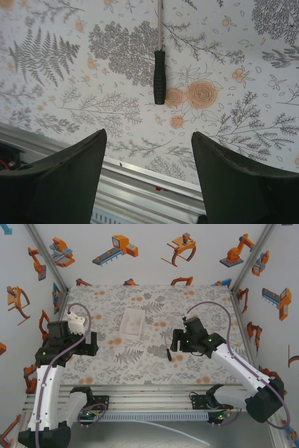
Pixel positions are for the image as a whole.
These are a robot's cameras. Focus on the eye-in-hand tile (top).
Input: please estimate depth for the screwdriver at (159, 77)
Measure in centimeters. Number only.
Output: 25.2
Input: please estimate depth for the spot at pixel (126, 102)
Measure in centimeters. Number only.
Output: 29.5
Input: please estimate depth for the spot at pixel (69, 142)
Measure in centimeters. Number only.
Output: 36.1
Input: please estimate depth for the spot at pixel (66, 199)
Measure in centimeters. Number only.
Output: 8.2
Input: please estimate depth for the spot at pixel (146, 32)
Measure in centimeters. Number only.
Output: 25.3
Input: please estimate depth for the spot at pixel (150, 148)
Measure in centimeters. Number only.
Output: 30.7
